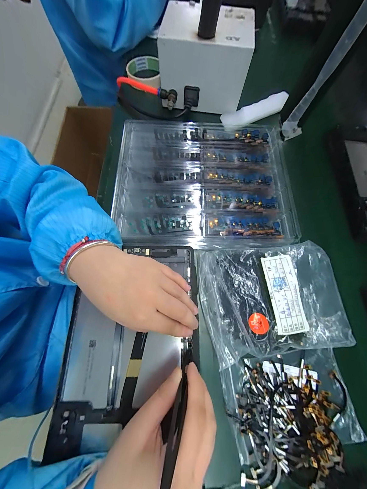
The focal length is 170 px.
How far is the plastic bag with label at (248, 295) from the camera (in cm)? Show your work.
Endpoints: (203, 315), (339, 290)
Real span ≈ 17.7 cm
Span in the image = sqrt((339 - 203)^2 + (315 - 290)^2) = 138 px
Depth = focal length * real span / span in the image = 170 * 17.7 / 138 = 21.8 cm
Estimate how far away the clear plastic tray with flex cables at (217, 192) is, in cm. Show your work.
Endpoints: (114, 183), (291, 191)
Real span ≈ 28.4 cm
Span in the image = sqrt((291 - 114)^2 + (191 - 183)^2) = 177 px
Depth = focal length * real span / span in the image = 170 * 28.4 / 177 = 27.3 cm
